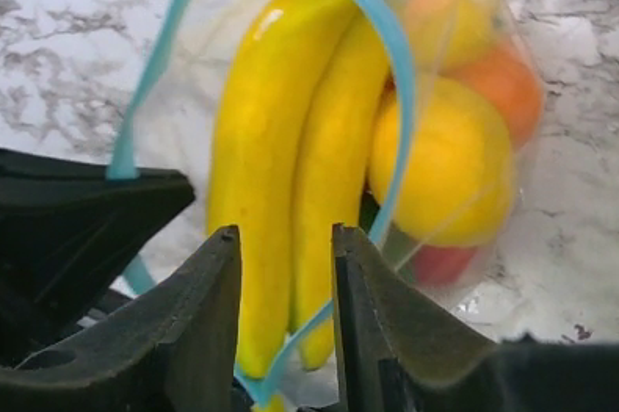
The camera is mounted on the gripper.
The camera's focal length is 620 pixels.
left or right: which way should the orange ball at [502, 77] move to be centred horizontally in the shot?
left
In the photo, does the banana at [289, 43] lie right or left of the orange ball at [502, 77]?
left
Is the gripper's fingertip position past the banana at [289, 43] after moving 40mm forward? Answer yes or no.
No
Picture the gripper moving 100mm forward the way it points: would its fingertips end up short of the orange ball at [502, 77]? Answer yes or no.
Yes
